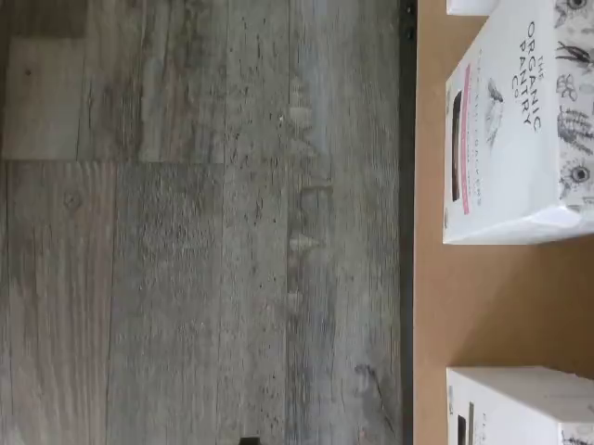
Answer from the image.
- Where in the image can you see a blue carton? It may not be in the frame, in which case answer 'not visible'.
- not visible
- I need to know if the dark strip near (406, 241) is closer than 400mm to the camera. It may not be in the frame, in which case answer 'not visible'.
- no
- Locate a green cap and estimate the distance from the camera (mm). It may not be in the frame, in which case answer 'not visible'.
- not visible
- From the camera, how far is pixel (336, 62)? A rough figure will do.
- 482mm
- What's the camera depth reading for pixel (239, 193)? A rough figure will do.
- 474mm
